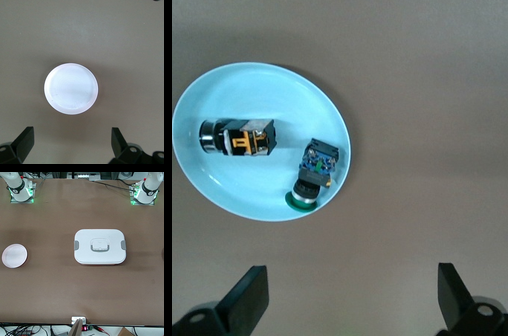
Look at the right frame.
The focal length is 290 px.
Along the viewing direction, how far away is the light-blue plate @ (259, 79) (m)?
0.291 m.

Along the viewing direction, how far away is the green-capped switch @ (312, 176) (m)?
0.312 m.

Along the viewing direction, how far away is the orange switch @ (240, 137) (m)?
0.282 m.

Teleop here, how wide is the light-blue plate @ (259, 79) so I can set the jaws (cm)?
18.6 cm.

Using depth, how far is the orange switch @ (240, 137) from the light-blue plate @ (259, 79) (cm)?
6.2 cm.

